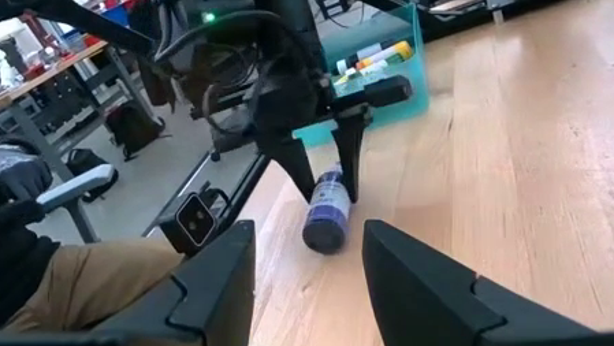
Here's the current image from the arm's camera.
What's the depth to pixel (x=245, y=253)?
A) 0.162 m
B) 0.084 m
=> B) 0.084 m
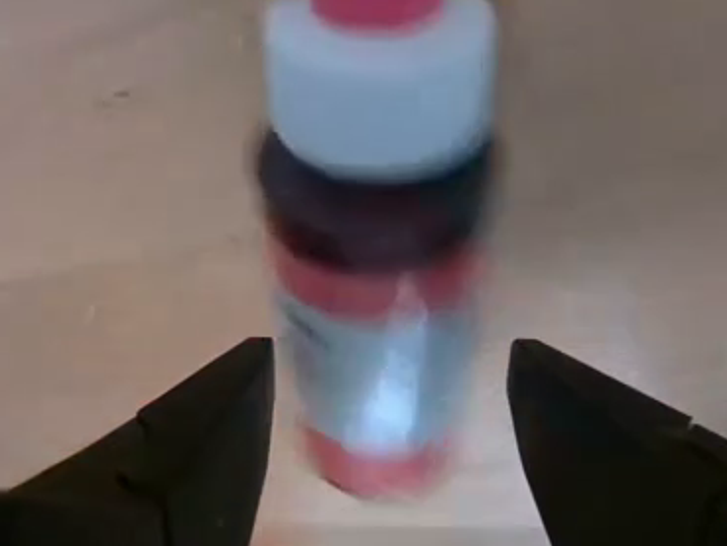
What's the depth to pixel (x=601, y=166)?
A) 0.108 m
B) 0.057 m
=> A) 0.108 m
